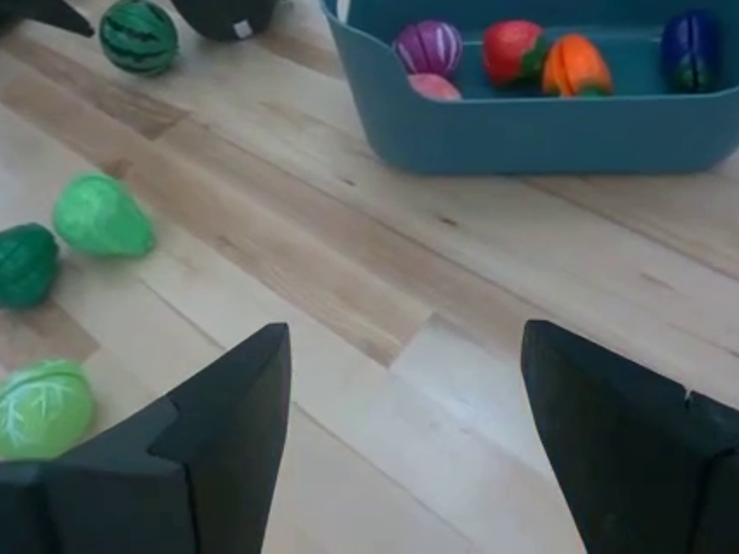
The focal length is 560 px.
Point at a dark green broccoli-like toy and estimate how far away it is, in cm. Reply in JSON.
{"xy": [12, 260], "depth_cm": 33.0}
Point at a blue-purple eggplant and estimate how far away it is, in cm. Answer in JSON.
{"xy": [689, 40], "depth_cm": 38.8}
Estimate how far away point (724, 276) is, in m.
0.311
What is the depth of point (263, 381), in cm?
8.3
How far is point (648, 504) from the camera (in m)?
0.067
